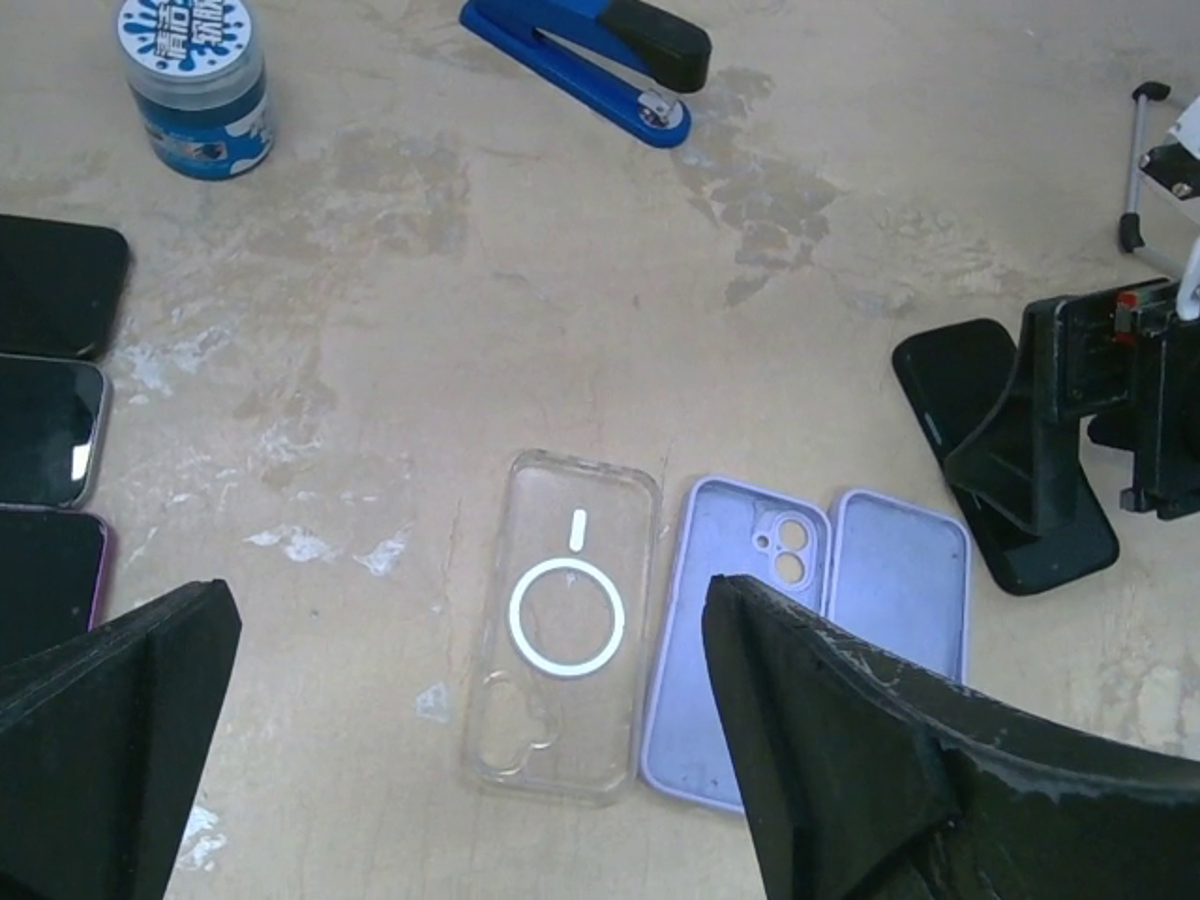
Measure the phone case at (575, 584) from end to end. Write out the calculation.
Physical span ≈ 15.4 cm
Edges: (541, 791), (596, 463)
Span in the image = √((596 − 541)² + (791 − 463)²) = 333 px
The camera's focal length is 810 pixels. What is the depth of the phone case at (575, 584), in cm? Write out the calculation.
Depth = focal length × physical span ÷ span in the image = 810 × 15.4 ÷ 333 = 37.5 cm
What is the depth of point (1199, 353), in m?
0.310
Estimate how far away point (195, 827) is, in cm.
32.3
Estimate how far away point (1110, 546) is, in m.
0.424
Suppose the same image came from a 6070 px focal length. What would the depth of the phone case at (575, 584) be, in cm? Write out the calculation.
Depth = focal length × physical span ÷ span in the image = 6070 × 15.4 ÷ 333 = 280.7 cm
